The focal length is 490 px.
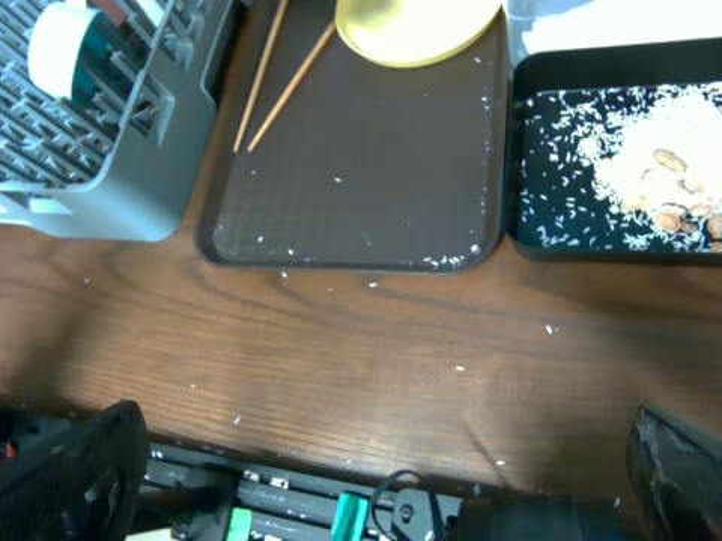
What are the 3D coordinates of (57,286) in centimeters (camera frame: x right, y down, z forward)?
(-33.3, 1.7, 54.7)

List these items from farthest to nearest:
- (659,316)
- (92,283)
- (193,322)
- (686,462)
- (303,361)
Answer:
1. (92,283)
2. (193,322)
3. (303,361)
4. (659,316)
5. (686,462)

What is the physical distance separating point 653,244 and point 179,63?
48.4 cm

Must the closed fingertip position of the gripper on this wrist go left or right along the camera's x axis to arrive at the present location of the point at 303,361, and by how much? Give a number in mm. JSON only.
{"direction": "left", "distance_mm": 53}

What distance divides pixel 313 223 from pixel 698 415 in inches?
13.41

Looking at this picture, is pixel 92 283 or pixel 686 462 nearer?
pixel 686 462

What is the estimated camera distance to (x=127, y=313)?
50.2 centimetres

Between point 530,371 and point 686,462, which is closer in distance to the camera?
point 686,462

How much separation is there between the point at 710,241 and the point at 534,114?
178 millimetres

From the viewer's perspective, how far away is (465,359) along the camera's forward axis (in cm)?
37.7

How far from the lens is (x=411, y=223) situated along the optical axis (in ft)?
1.421

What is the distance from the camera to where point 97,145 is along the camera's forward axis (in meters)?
0.559

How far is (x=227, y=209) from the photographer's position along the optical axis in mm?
507

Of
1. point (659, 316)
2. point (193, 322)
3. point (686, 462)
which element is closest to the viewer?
point (686, 462)

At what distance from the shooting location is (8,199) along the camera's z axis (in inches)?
19.26

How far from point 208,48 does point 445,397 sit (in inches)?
18.03

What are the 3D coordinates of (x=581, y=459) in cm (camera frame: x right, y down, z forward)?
(15.1, 13.0, 32.8)

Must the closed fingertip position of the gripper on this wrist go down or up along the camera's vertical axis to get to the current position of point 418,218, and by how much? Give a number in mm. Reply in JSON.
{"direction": "up", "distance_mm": 81}

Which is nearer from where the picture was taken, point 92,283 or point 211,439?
point 211,439

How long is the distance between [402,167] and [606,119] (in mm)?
182

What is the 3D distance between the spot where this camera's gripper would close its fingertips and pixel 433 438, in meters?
0.289

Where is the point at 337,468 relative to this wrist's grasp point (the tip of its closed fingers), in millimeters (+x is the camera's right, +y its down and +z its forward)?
(-21, 119, 285)

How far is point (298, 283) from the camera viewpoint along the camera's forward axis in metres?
0.450

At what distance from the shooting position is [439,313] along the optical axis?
39.7cm

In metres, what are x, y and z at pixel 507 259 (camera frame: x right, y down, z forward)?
(0.120, -0.009, 0.394)

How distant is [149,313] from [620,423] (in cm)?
42.7

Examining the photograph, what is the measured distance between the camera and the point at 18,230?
1.975ft
